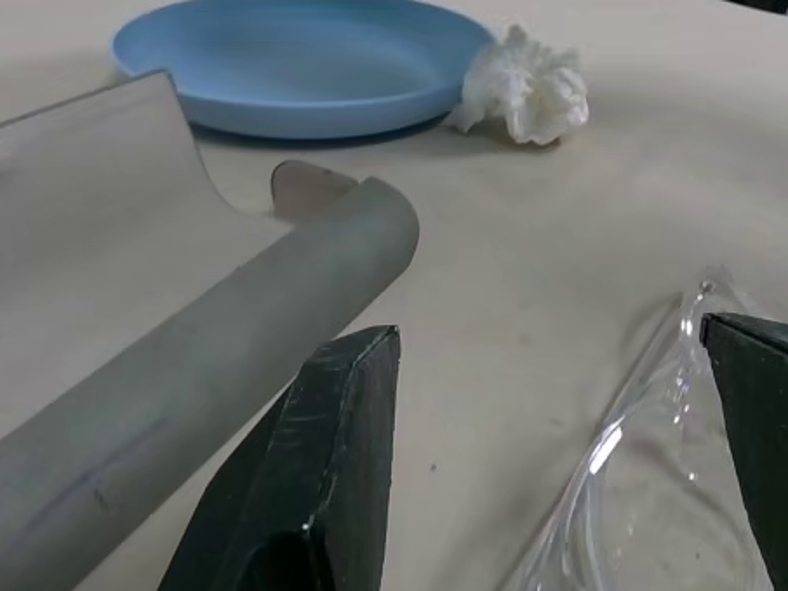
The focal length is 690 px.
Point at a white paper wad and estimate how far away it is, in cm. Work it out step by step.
Pixel: (524, 91)
Edges: (466, 70), (587, 119)
Size in the image = √((587 - 466)² + (119 - 70)²) = 131 px
True size ≈ 5.8 cm
Depth = focal length × true size / size in the image = 690 × 5.8 / 131 = 30.5 cm
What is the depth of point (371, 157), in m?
0.29
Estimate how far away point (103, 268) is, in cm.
21.2
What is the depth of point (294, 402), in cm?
7.4
